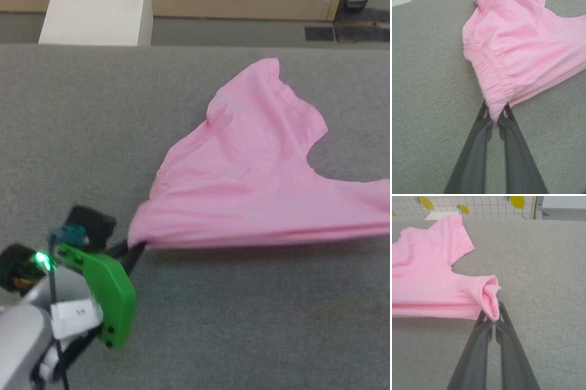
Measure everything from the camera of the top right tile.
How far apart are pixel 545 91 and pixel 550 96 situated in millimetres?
11

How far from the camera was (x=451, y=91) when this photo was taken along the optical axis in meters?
0.20

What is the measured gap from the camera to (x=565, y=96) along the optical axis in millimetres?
207

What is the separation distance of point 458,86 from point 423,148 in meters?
0.10

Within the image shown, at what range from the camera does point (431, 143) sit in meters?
0.18

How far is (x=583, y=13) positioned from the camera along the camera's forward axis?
0.28 metres

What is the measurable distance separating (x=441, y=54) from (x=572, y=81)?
0.23 meters

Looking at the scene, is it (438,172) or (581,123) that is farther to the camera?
(581,123)

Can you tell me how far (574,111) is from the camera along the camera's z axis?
0.659ft

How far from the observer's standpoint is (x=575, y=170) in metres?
0.18

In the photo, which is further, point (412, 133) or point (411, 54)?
point (411, 54)

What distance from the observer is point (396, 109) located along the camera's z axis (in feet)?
0.62

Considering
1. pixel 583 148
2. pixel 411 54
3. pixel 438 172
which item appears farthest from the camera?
pixel 411 54

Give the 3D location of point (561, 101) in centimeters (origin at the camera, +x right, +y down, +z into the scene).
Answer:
(11.4, 0.7, 20.4)

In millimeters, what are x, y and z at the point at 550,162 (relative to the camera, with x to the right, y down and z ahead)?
(85, 90, 181)

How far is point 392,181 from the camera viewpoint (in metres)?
0.16

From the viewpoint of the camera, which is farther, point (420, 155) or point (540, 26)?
point (540, 26)

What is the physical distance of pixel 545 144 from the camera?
0.608 feet

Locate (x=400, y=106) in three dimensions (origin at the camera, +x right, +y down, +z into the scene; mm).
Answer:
(-129, 14, 190)

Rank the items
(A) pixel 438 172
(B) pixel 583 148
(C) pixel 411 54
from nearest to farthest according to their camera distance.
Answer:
(A) pixel 438 172 < (B) pixel 583 148 < (C) pixel 411 54

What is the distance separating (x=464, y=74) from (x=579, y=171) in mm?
221

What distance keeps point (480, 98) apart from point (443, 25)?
174 mm

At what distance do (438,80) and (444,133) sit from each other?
0.08 m
